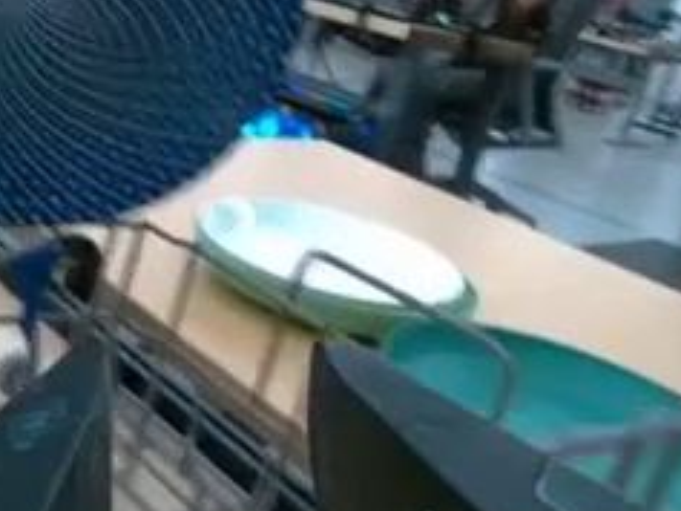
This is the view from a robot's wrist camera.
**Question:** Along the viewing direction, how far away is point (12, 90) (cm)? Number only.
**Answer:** 36.1

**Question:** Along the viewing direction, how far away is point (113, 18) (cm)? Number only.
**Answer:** 35.6

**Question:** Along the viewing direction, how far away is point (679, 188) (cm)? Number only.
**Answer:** 553.5

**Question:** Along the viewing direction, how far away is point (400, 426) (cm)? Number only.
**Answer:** 8.3

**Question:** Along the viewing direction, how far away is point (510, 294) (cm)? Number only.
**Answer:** 98.0

